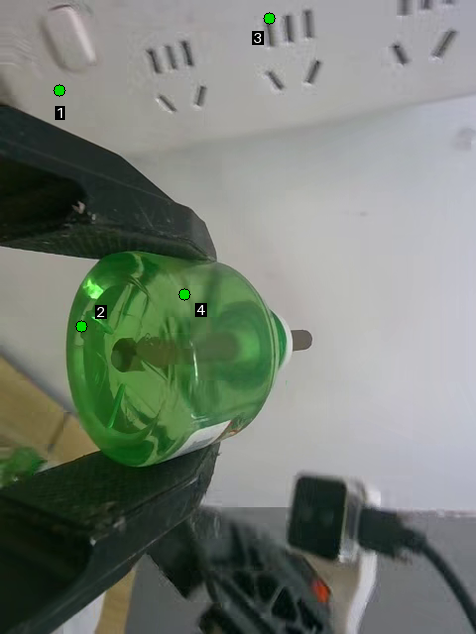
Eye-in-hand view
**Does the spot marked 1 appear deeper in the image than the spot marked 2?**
Yep.

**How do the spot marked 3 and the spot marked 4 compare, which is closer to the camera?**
The spot marked 4.

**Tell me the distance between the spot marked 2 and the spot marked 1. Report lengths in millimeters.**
116 millimeters.

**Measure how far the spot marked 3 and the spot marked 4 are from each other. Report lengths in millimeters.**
105 millimeters.

